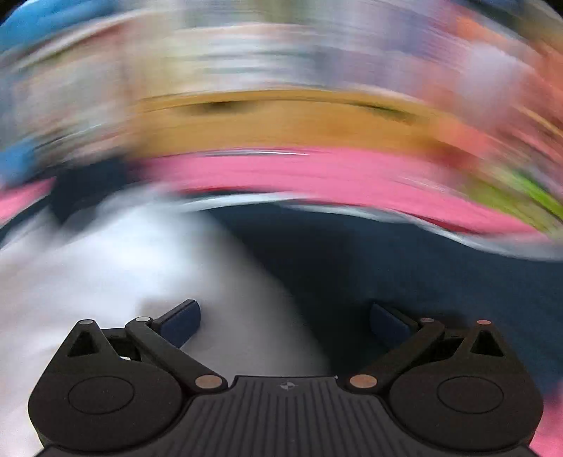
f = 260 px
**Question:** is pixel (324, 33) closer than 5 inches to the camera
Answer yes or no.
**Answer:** no

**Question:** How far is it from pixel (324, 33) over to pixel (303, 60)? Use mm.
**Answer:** about 52 millimetres

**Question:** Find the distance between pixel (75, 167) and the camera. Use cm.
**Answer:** about 24.4 centimetres

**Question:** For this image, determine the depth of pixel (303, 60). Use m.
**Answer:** about 0.289 metres

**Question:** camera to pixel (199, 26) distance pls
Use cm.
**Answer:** about 27.0 centimetres

